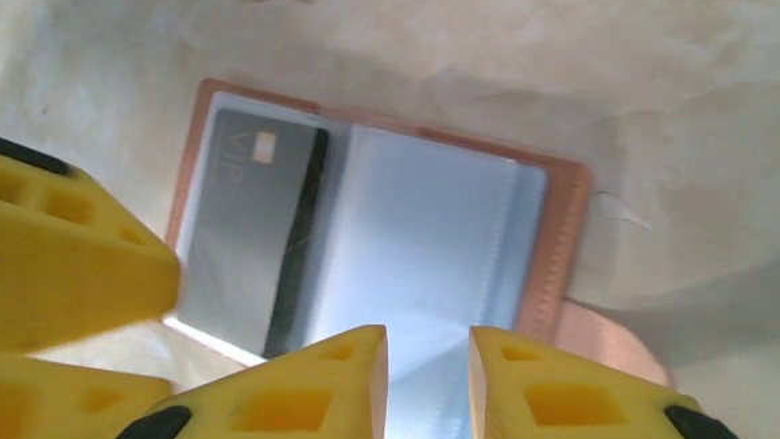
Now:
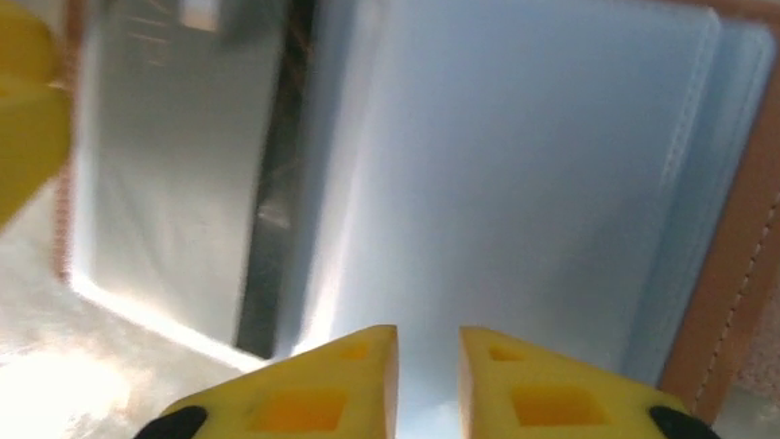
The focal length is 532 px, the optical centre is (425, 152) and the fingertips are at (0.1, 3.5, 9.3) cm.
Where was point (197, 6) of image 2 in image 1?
[263, 149]
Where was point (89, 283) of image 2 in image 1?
[177, 320]
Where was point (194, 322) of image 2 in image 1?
[239, 342]
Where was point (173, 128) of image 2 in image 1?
[241, 218]
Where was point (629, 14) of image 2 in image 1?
[476, 160]
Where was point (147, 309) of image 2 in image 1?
[211, 335]
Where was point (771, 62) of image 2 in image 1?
[545, 187]
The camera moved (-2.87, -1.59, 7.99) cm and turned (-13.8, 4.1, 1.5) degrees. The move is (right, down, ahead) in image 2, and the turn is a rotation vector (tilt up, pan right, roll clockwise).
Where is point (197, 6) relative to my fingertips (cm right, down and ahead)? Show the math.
Same point in image 1: (263, 149)
Lens distortion: small
With the camera's turn undone = (263, 149) rotated by (13.8, -4.1, -1.5) degrees = (213, 21)
Shift in x = 213 - 197 = 16 px
Pixels from centre = 213 - 425 = -212 px
Depth = (focal length * move right - pixels from centre * move ahead) / shift = (532 * (-2.87) - (-212) * 7.99) / 16 = (-1526.84 - (-1693.88)) / 16 = 167.04 / 16 = 10.4 cm
Right of the camera = (x - centre x) * depth / focal length = (197 - 425) * 10.4 / 532 = -4.5 cm
Down from the camera = (y - centre y) * depth / focal length = (6 - 152) * 10.4 / 532 = -2.9 cm
From the fingertips = (right, down, depth) - fingertips = (-4.5, -2.9, 10.4) - (0.1, 3.5, 9.3) = (-4.6, -6.4, 1.1) cm
Would the fingertips close on that exact spot? no
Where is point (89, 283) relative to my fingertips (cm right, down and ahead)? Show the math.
Same point in image 1: (177, 320)
Lens distortion: small
With the camera's turn undone = (177, 320) rotated by (13.8, -4.1, -1.5) degrees = (145, 197)
Shift in y = 197 - 283 = -86 px
Pixels from centre = 197 - 152 = 45 px
Depth = (focal length * move down - pixels from centre * move ahead) / shift = (532 * (-1.59) - 45 * 7.99) / (-86) = (-845.88 - 359.55) / (-86) = -1205.43 / (-86) = 14.0 cm
Right of the camera = (x - centre x) * depth / focal length = (89 - 425) * 14.0 / 532 = -8.8 cm
Down from the camera = (y - centre y) * depth / focal length = (283 - 152) * 14.0 / 532 = 3.4 cm
From the fingertips = (right, down, depth) - fingertips = (-8.8, 3.4, 14.0) - (0.1, 3.5, 9.3) = (-8.9, -0.1, 4.7) cm
Would the fingertips close on that exact spot? no
